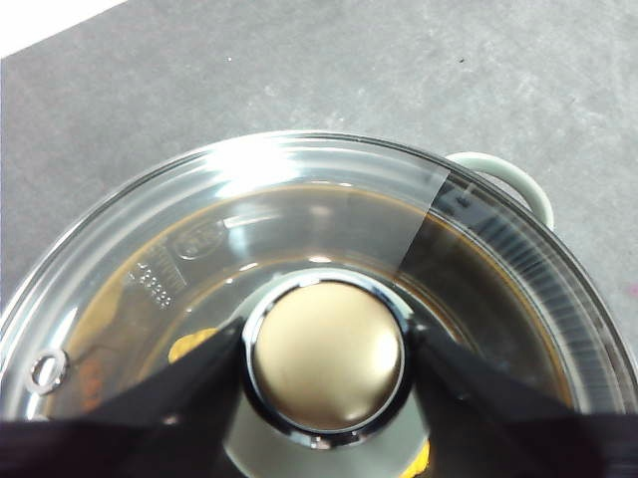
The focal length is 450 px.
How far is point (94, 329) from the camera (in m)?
0.19
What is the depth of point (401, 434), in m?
0.13
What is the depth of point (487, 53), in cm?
45.7
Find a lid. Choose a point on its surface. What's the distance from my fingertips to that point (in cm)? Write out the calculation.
Where the fingertips would meet: at (325, 331), depth ≈ 13.3 cm
Lid: at (322, 238), depth ≈ 23.4 cm
Forward = object depth − fingertip depth = 23.4 − 13.3 = 10.1 cm
Right of the fingertips ≈ -0.2 cm
Down from the fingertips ≈ -2.7 cm
Distance = √(forward² + right² + down²) = √(10.1² + (-0.2)² + (-2.7)²) = 10.5 cm
